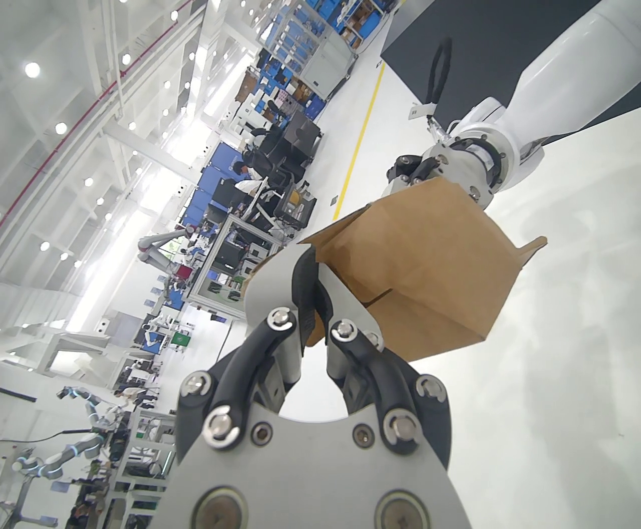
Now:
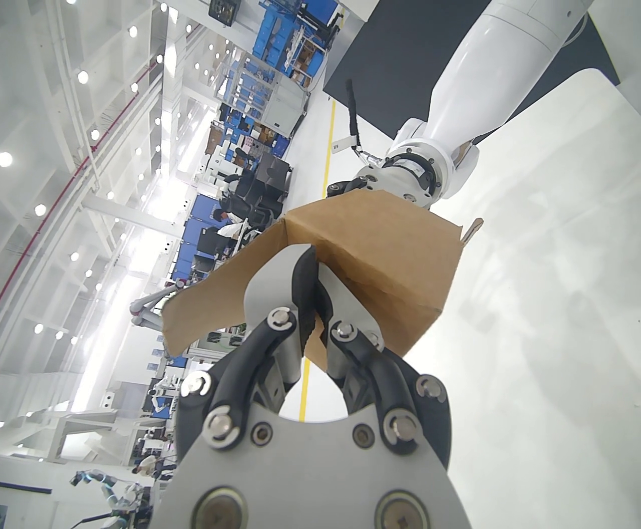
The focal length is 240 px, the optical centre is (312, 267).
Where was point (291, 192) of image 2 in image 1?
[317, 159]
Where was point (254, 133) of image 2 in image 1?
[290, 88]
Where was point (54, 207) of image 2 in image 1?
[75, 128]
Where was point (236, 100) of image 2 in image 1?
[278, 48]
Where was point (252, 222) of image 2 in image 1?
[271, 182]
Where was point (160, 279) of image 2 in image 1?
[169, 221]
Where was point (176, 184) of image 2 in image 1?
[199, 127]
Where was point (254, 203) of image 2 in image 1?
[276, 162]
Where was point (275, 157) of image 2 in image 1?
[307, 118]
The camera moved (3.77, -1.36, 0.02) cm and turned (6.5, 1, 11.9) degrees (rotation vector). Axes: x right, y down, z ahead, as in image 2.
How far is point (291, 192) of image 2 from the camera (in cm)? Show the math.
Match in image 1: (317, 159)
Lens distortion: small
With the camera's turn undone = (317, 159) rotated by (-6.5, -1, -11.9) degrees = (294, 192)
Parallax in x = 294 - 291 = 3 px, too small to triangulate
Estimated depth ~ 431.0 cm
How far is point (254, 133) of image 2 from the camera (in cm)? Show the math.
Match in image 1: (290, 88)
Lens distortion: small
With the camera's turn undone = (290, 88) rotated by (-6.5, -1, -11.9) degrees = (256, 135)
Parallax in x = 256 - 254 = 2 px, too small to triangulate
Estimated depth ~ 714.6 cm
